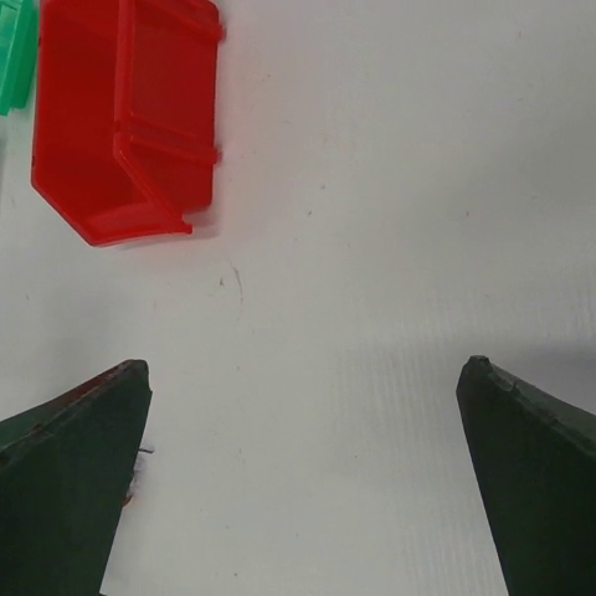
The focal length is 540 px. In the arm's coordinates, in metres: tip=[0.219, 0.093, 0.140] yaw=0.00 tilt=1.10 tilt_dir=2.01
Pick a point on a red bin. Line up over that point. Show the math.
Red bin: at (127, 155)
Where the gripper would land: (478, 346)
Error right in the image ≈ -0.177 m
Error up in the image ≈ 0.108 m
Image right, in the arm's axes = (cos(yaw), sin(yaw)) = (cos(0.00), sin(0.00)) = (1.000, 0.000)
Image up, in the arm's axes = (-sin(yaw), cos(yaw)) = (0.000, 1.000)
Move = error right × image right + error up × image up = -0.177 × (1.000, 0.000) + 0.108 × (0.000, 1.000) = (-0.177, 0.108) m
Goal = tip + move = (0.219, 0.093) + (-0.177, 0.108) = (0.042, 0.201) m
Distance to move = √((-0.177)² + 0.108²) = 0.207 m
Lined up to begin with (within 0.02 m)? 0.207 ≥ 0.02, so no
